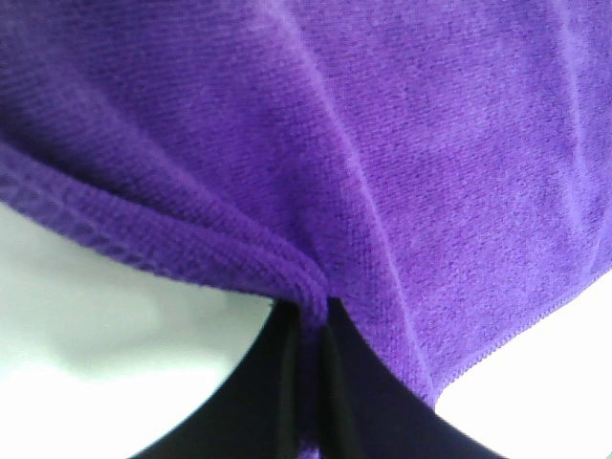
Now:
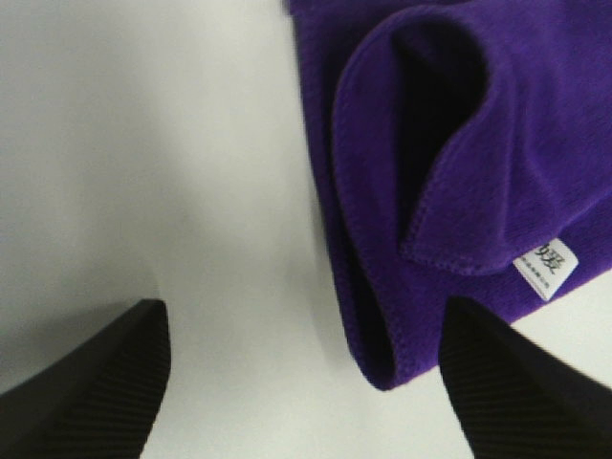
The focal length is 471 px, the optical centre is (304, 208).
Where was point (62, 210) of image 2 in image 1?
out of view
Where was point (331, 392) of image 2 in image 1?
out of view
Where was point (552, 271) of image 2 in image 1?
out of view
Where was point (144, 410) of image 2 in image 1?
on the gripper
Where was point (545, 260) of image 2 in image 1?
out of view
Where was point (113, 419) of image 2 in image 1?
on the gripper
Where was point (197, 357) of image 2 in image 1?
out of view
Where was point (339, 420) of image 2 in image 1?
out of view
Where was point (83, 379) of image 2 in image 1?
on the gripper
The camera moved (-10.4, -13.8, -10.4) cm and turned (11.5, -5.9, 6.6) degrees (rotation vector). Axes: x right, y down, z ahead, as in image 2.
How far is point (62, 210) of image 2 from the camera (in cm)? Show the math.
Same point in image 1: out of view, so can't triangulate
Depth by eye ≈ 11.8 cm
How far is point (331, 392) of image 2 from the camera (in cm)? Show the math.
Same point in image 1: out of view, so can't triangulate
Depth by eye ≈ 15.2 cm
